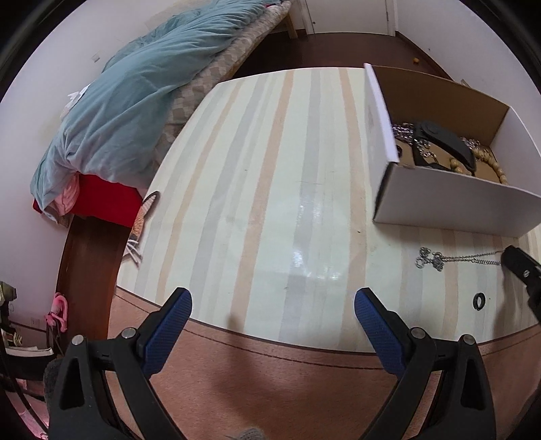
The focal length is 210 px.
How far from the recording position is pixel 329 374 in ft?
0.370

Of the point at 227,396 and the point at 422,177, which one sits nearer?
the point at 422,177

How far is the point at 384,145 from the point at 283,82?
9.50 inches

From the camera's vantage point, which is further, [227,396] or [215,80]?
[215,80]

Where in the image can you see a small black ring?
(478, 301)

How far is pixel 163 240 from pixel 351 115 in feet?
0.795

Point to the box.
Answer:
[456, 210]

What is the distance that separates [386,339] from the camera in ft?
0.228

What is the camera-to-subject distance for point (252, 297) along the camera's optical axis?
0.489 ft

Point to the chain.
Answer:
(453, 260)

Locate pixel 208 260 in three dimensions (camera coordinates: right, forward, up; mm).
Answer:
(-55, 171, -26)

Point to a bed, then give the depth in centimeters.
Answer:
(135, 102), 22.8 centimeters

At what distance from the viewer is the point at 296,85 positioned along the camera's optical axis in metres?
0.241

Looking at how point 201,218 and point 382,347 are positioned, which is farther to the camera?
point 201,218

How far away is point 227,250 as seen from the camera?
0.170 metres

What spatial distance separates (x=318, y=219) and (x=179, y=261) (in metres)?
0.131

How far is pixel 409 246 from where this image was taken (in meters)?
0.129

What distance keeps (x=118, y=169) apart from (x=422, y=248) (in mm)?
390

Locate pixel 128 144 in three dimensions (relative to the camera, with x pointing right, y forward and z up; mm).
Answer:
(-219, 242, 131)

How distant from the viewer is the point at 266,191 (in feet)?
0.597

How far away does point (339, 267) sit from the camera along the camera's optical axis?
0.140 m
